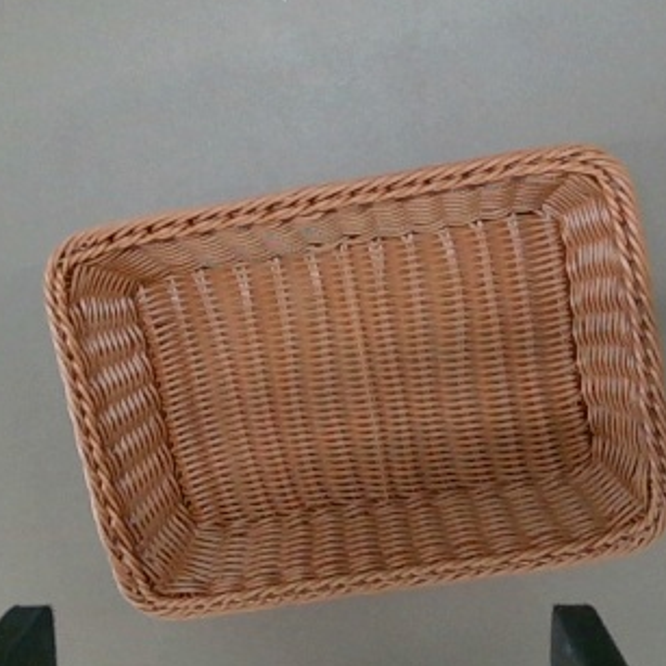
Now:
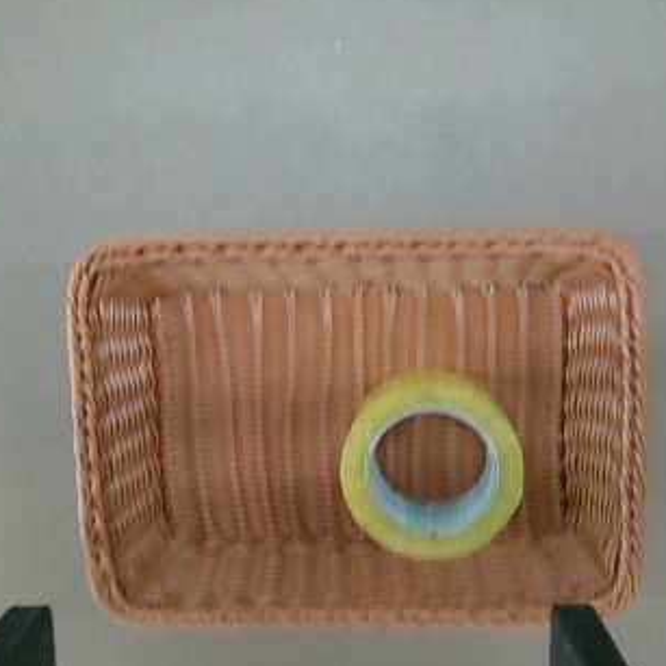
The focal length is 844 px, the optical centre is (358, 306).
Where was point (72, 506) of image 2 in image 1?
[87, 508]
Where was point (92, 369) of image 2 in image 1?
[82, 367]
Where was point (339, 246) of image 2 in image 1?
[311, 200]
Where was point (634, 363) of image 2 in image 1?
[636, 277]
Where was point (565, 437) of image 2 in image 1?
[578, 364]
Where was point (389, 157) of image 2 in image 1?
[353, 104]
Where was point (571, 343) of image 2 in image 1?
[570, 267]
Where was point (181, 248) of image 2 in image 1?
[150, 228]
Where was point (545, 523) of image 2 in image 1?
[571, 455]
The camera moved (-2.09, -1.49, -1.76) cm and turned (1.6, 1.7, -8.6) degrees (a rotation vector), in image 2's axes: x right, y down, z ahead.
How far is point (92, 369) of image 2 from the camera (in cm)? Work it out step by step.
Match in image 1: (82, 367)
Lens distortion: small
Without the rotation = (82, 367) rotated by (-1.6, -1.7, 8.6) degrees = (46, 347)
Shift in x = 46 − 92 = -46 px
Pixels from centre = 46 − 358 = -312 px
Depth = (focal length × move right − pixels from centre × move ahead) ÷ shift = (844 × (-2.09) − (-312) × (-1.76)) ÷ (-46) = (-1763.96 − 549.12) ÷ (-46) = -2313.08 ÷ (-46) = 50.3 cm
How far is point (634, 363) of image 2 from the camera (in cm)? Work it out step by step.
Match in image 1: (636, 277)
Lens distortion: small
Without the rotation = (636, 277) rotated by (-1.6, -1.7, 8.6) degrees = (608, 340)
Shift in x = 608 − 634 = -26 px
Pixels from centre = 608 − 358 = 250 px
Depth = (focal length × move right − pixels from centre × move ahead) ÷ shift = (844 × (-2.09) − 250 × (-1.76)) ÷ (-26) = (-1763.96 − (-440)) ÷ (-26) = -1323.96 ÷ (-26) = 50.9 cm
